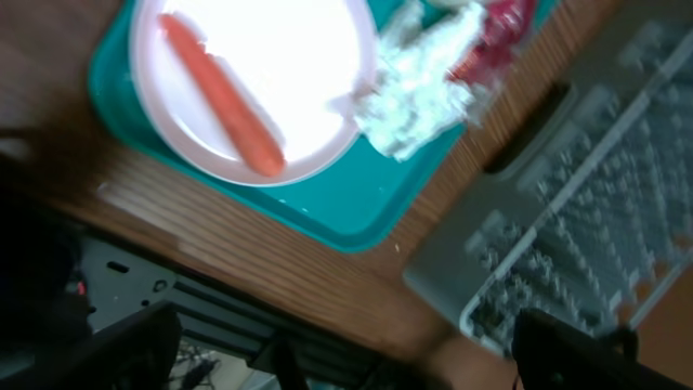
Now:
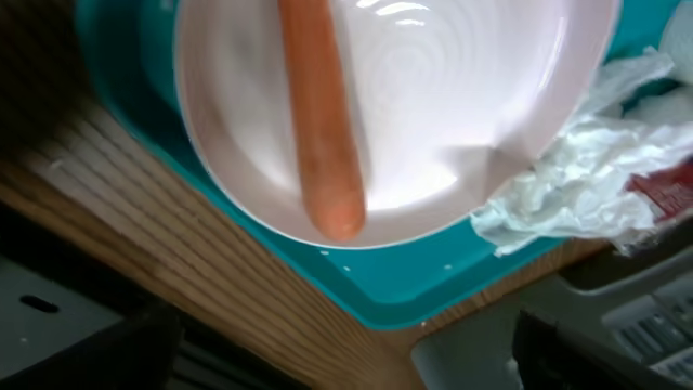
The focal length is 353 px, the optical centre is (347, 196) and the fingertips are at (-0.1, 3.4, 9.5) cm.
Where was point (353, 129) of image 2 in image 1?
[249, 105]
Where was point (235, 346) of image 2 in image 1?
[259, 300]
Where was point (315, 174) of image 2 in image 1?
[237, 135]
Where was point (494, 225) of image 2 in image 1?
[393, 144]
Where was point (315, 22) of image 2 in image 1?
[201, 57]
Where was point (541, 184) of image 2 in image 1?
[388, 100]
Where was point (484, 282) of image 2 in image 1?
[412, 189]
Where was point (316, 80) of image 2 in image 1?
[213, 84]
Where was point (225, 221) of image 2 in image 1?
[208, 196]
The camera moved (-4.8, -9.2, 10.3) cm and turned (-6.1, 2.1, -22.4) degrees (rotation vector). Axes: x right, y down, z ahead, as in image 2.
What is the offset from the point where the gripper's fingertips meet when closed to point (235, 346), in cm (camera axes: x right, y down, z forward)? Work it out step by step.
Same point in image 1: (259, 300)
Lens distortion: small
With the camera's turn undone = (259, 300) rotated by (6.1, -2.1, 22.4) degrees = (222, 219)
Disparity in y = 219 - 346 = -127 px
Pixels from centre = 219 - 196 = 23 px
Depth = (focal length * move down - pixels from centre * move ahead) / disparity = (353 * (-9.2) - 23 * 10.3) / (-127) = (-3247.6 - 236.9) / (-127) = -3484.5 / (-127) = 27.4 cm
Right of the camera = (x - centre x) * depth / focal length = (235 - 347) * 27.4 / 353 = -8.7 cm
Down from the camera = (y - centre y) * depth / focal length = (346 - 196) * 27.4 / 353 = 11.6 cm
Offset = (right, down, depth) - fingertips = (-8.7, 11.6, 27.4) - (-0.1, 3.4, 9.5) = (-8.6, 8.2, 17.9) cm
Between the fingers? no
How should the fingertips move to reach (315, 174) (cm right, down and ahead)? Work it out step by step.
Same point in image 1: (237, 135)
Lens distortion: small
With the camera's turn undone = (237, 135) rotated by (6.1, -2.1, 22.4) degrees = (260, 54)
Disparity in y = 54 - 174 = -120 px
Pixels from centre = 54 - 196 = -142 px
Depth = (focal length * move down - pixels from centre * move ahead) / disparity = (353 * (-9.2) - (-142) * 10.3) / (-120) = (-3247.6 - (-1462.6)) / (-120) = -1785 / (-120) = 14.9 cm
Right of the camera = (x - centre x) * depth / focal length = (315 - 347) * 14.9 / 353 = -1.4 cm
Down from the camera = (y - centre y) * depth / focal length = (174 - 196) * 14.9 / 353 = -0.9 cm
Offset = (right, down, depth) - fingertips = (-1.4, -0.9, 14.9) - (-0.1, 3.4, 9.5) = (-1.3, -4.3, 5.4) cm
Between the fingers? no
